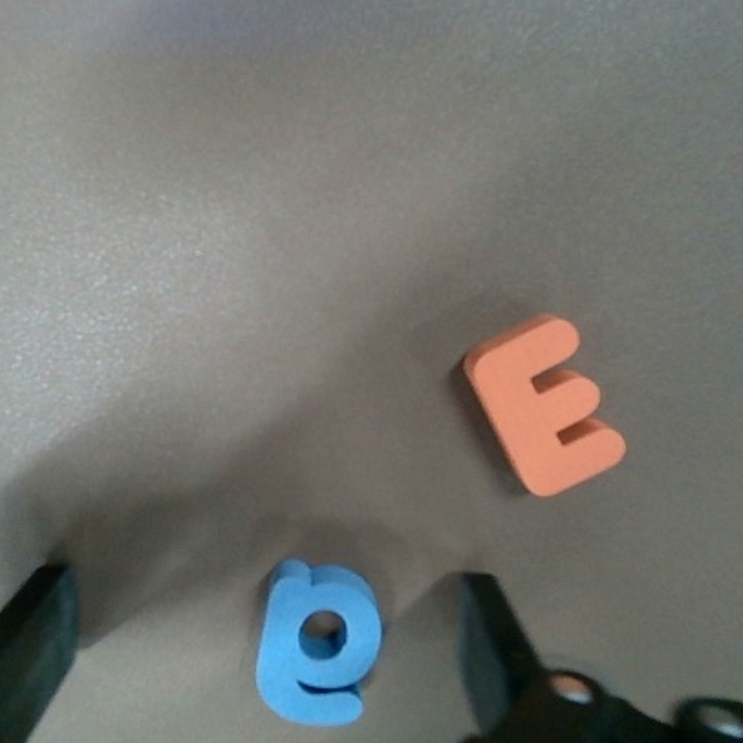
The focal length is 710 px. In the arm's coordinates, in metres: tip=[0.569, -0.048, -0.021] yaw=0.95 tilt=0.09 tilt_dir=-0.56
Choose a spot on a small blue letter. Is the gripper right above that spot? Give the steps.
Small blue letter: pixel (315, 641)
Spot straight below the gripper: (266, 610)
Gap right in the image ≈ 0.011 m
Gap up in the image ≈ 0.002 m
Image right, in the arm's axes = (cos(yaw), sin(yaw)) = (cos(0.95), sin(0.95)) = (0.582, 0.813)
Image up, in the arm's axes = (-sin(yaw), cos(yaw)) = (-0.813, 0.582)
Move = gap right * image right + gap up * image up = 0.011 * (0.582, 0.813) + 0.002 * (-0.813, 0.582) = (0.005, 0.010) m
New position = tip + move = (0.569, -0.048) + (0.005, 0.010) = (0.574, -0.038) m
Distance to move = sqrt(0.005^2 + 0.010^2) = 0.011 m
Lined up (within 0.02 m)? 0.011 < 0.02, so yes
